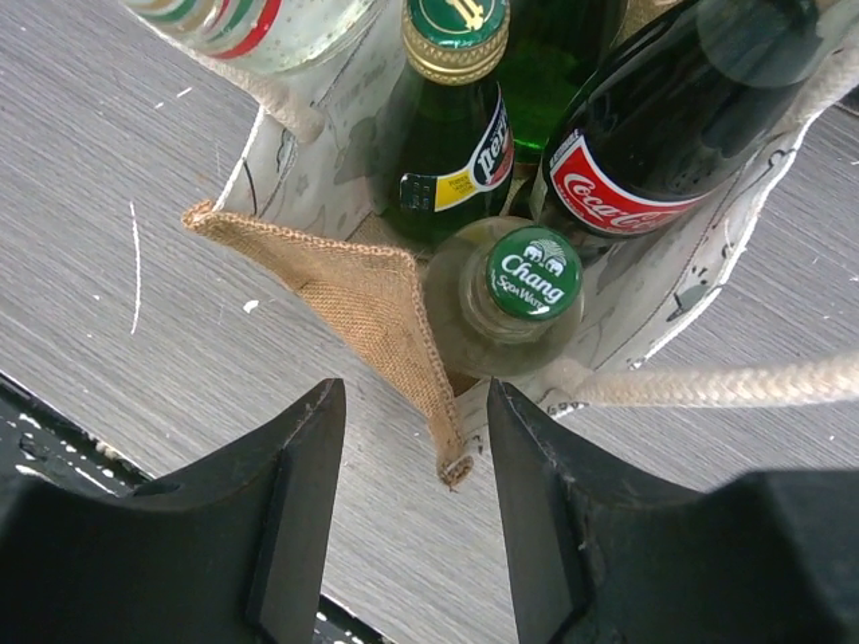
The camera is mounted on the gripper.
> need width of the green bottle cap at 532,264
0.026 m
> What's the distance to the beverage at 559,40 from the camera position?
0.200 m
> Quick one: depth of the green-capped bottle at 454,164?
0.189 m
